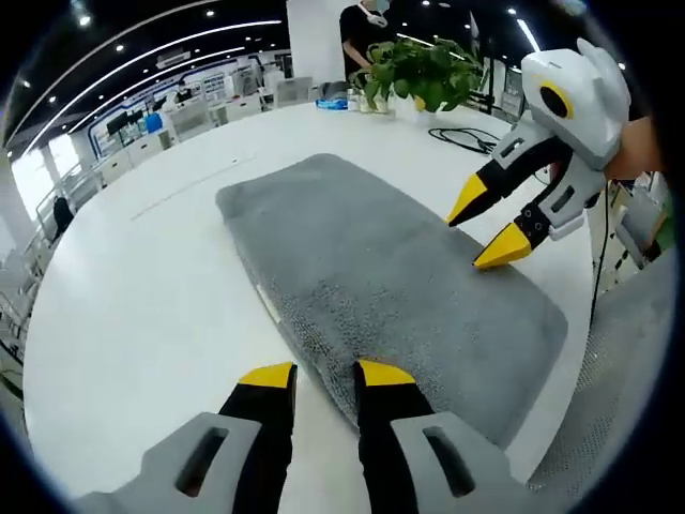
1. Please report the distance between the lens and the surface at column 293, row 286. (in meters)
Approximately 0.165 meters
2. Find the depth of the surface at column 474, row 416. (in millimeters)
Approximately 94 millimeters
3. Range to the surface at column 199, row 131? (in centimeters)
Approximately 186.1 centimeters
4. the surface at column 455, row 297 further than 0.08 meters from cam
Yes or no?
Yes
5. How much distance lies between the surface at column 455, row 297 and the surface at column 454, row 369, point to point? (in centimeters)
Approximately 5.7 centimeters
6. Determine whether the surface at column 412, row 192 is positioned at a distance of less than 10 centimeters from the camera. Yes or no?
No
